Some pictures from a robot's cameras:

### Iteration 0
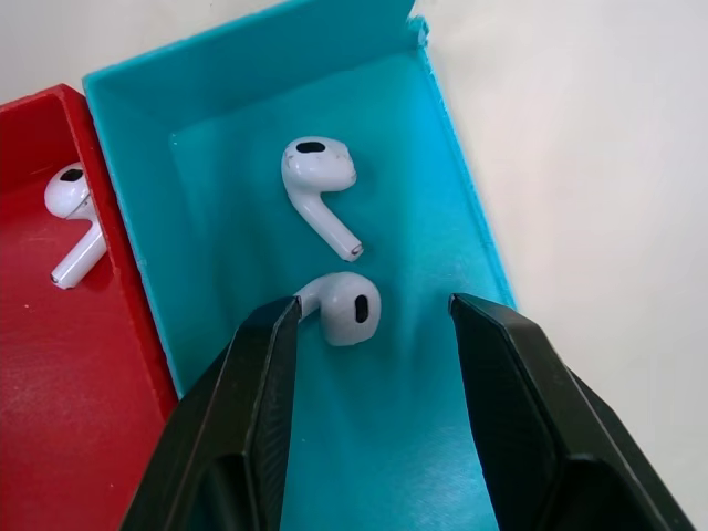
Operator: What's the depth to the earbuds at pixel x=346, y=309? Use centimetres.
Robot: Around 10.0 cm.

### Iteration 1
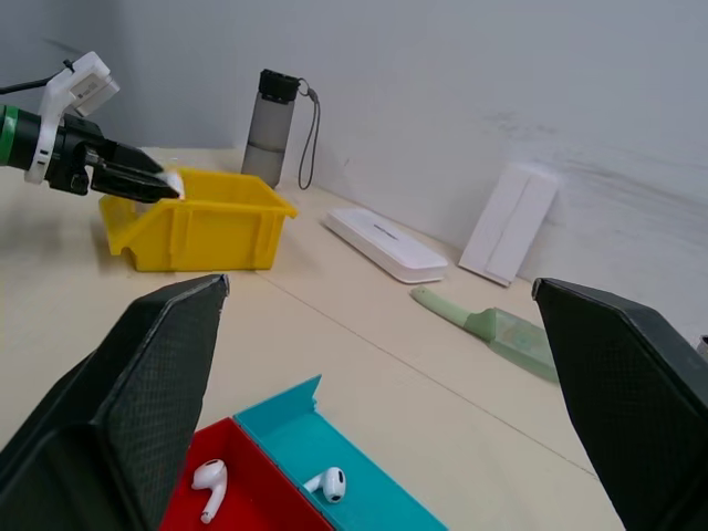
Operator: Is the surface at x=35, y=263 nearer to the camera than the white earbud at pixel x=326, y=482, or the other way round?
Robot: The white earbud at pixel x=326, y=482, it seems.
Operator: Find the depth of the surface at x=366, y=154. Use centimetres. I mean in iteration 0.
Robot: Depth: 11.2 cm.
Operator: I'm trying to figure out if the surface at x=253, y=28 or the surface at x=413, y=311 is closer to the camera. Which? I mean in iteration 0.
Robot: The closer one is the surface at x=253, y=28.
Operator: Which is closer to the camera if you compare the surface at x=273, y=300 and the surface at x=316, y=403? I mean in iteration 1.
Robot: The surface at x=316, y=403, I think.
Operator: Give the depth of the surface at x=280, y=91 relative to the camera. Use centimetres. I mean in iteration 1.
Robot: The camera is 75.8 cm from the surface at x=280, y=91.
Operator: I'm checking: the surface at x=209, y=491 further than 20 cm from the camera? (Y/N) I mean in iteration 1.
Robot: Y
